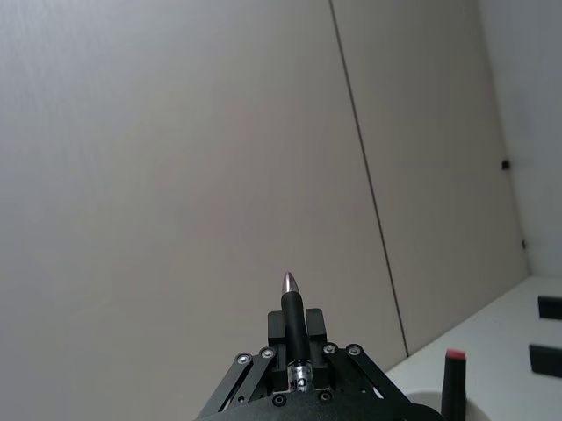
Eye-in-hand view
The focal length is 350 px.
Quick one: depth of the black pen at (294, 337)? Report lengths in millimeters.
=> Roughly 157 millimeters.
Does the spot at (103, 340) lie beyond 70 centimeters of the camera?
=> No.
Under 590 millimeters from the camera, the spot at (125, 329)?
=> Yes.
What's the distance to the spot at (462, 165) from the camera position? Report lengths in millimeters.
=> Roughly 650 millimeters.
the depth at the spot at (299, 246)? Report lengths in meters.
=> Roughly 0.463 meters.
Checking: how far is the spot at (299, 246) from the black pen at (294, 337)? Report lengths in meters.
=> Roughly 0.307 meters.
